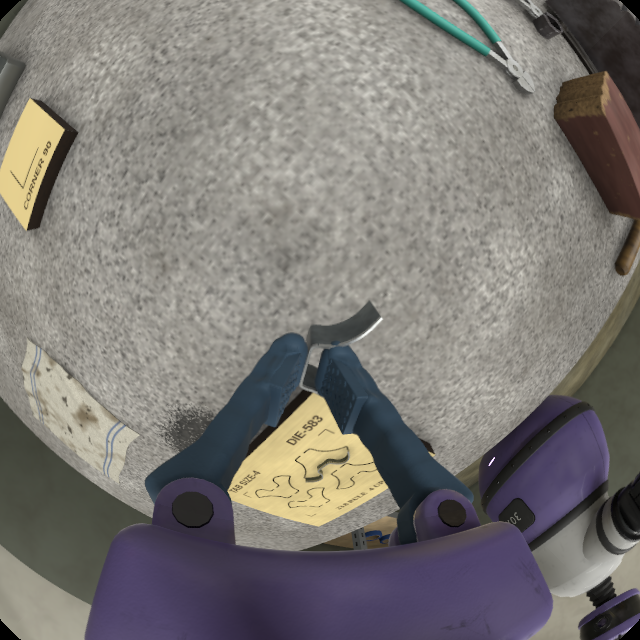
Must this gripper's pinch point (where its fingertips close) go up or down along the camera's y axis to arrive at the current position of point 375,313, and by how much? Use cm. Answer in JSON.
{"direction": "up", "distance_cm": 2.4}

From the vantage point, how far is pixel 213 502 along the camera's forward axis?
4.5cm

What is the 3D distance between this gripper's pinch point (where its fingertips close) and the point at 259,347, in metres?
0.079

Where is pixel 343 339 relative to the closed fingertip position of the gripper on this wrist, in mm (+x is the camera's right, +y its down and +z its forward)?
(16, -12, -9)

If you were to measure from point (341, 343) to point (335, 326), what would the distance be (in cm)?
2.0

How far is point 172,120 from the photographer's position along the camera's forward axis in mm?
127

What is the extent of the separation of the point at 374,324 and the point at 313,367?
51mm

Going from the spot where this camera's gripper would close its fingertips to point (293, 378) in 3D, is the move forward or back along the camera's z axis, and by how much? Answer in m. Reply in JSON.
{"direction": "back", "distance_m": 0.022}

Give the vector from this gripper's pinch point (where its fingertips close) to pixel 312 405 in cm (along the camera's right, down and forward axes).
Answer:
(-0.1, 4.8, 7.0)

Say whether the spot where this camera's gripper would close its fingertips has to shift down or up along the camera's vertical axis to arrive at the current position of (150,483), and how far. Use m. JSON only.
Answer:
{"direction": "down", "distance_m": 0.018}

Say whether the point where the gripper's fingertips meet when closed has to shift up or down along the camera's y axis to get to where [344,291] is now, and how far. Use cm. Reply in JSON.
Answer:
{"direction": "up", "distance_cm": 4.1}

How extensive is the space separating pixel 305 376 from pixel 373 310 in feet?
0.165

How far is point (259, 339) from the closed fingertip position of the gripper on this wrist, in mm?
76

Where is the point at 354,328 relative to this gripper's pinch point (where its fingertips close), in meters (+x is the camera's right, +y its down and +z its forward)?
(0.022, -0.017, -0.005)

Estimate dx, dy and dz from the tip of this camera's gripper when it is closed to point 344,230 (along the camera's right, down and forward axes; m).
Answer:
(0.021, -0.081, 0.035)

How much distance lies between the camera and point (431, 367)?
8.62 inches

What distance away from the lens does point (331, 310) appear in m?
0.192

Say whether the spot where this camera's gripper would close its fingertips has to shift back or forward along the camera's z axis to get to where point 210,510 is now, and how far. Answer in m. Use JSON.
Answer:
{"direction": "back", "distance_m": 0.092}

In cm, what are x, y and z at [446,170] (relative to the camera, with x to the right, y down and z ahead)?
(9.1, -10.7, 15.4)

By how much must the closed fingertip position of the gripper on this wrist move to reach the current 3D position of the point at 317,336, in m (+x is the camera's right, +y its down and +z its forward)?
(0.003, -0.013, -0.004)
